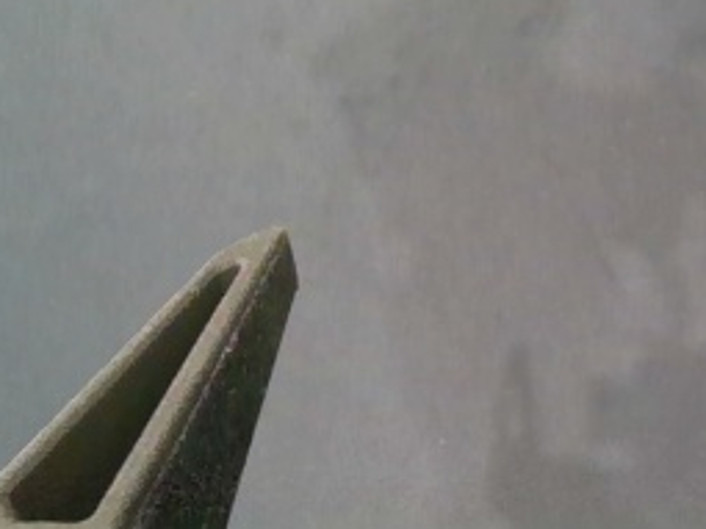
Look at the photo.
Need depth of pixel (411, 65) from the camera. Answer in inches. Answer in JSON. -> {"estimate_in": 14}
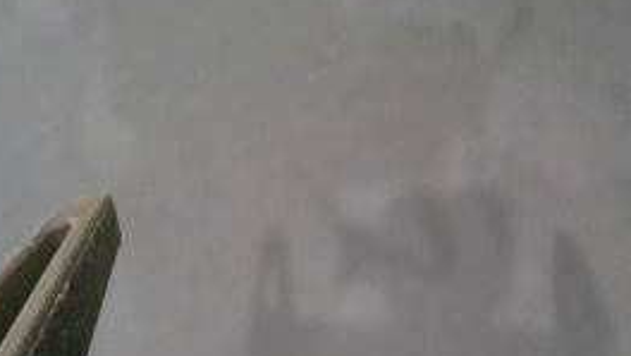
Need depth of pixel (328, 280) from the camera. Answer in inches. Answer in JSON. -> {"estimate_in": 11}
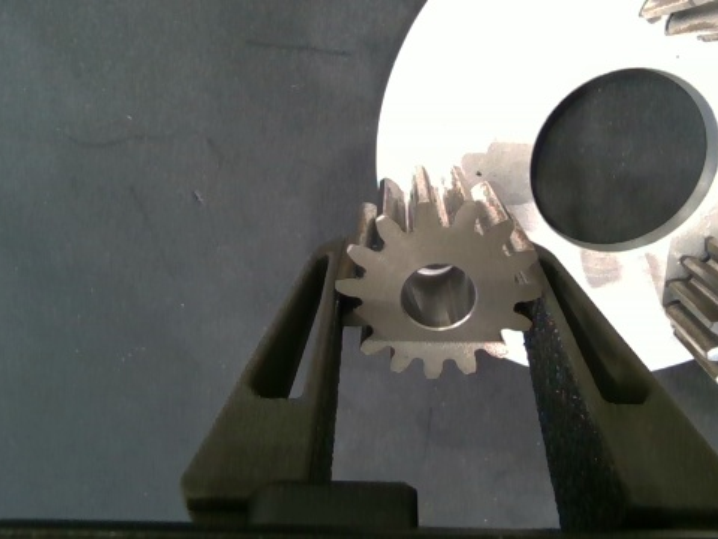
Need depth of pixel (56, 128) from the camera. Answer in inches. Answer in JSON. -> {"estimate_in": 6}
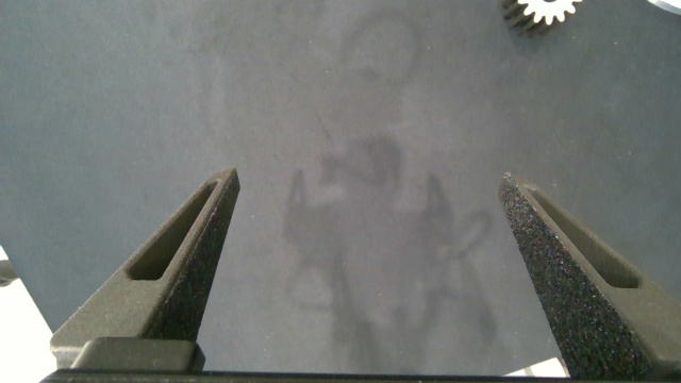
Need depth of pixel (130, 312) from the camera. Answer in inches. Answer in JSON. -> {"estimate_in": 3}
